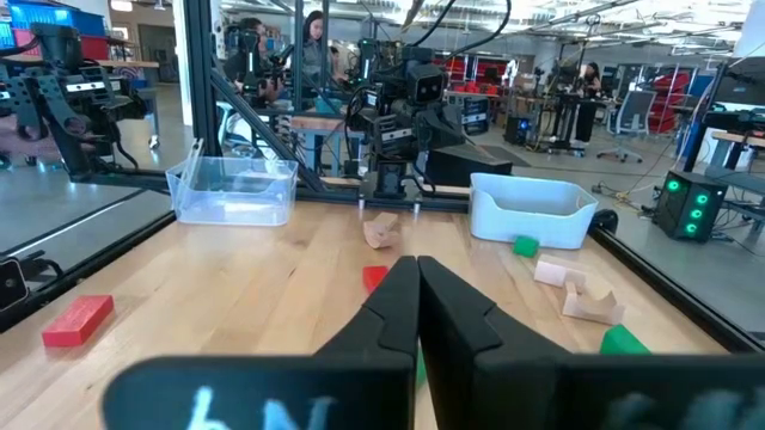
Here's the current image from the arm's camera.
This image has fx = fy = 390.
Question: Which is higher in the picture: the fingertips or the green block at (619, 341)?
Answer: The fingertips

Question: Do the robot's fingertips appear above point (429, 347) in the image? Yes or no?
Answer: Yes

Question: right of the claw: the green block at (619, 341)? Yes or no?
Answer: Yes

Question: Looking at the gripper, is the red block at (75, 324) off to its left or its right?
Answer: Left

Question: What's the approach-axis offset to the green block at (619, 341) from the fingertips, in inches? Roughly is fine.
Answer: About 8 inches

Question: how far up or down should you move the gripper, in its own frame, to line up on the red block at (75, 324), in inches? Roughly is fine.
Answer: Down by 7 inches

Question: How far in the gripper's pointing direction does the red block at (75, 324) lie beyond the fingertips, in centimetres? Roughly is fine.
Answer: About 20 centimetres

